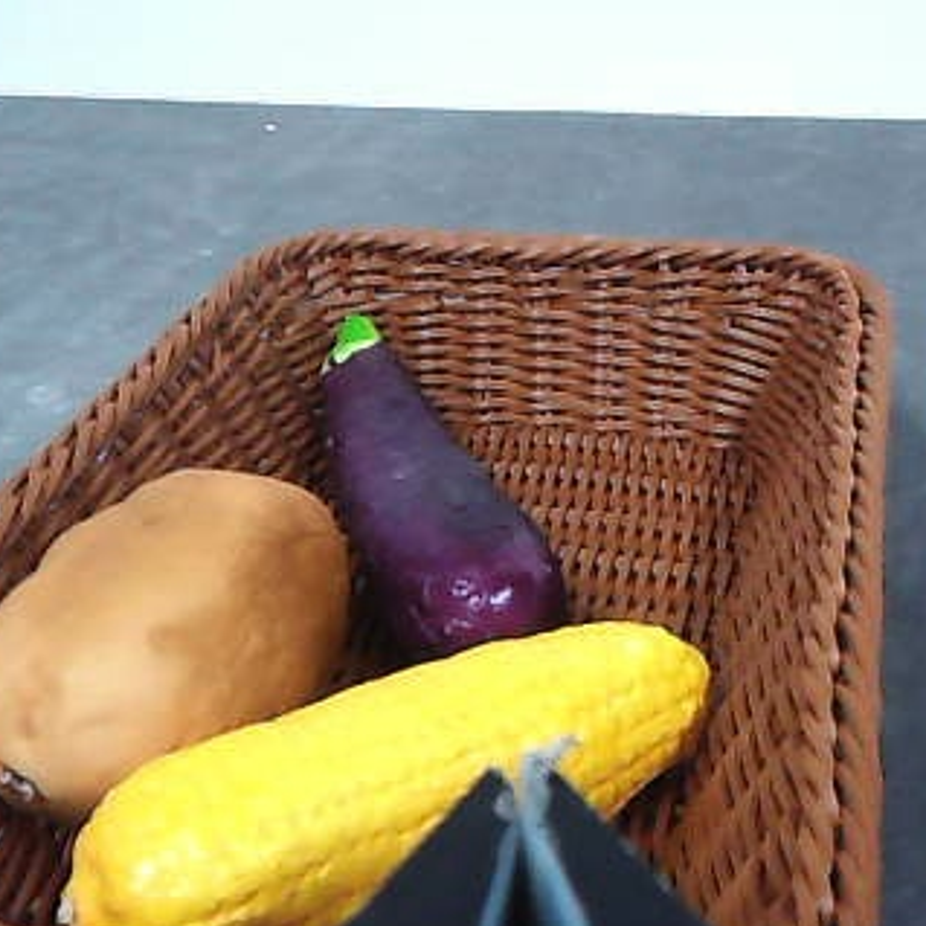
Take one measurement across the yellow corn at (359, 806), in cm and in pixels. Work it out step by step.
Actual size ≈ 13.0 cm
Opposite edges: (68, 916), (707, 677)
Apparent size = √((707 - 68)² + (916 - 677)²) = 682 px
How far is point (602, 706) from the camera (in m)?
0.256
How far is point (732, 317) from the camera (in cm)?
39.0
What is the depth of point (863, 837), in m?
0.200
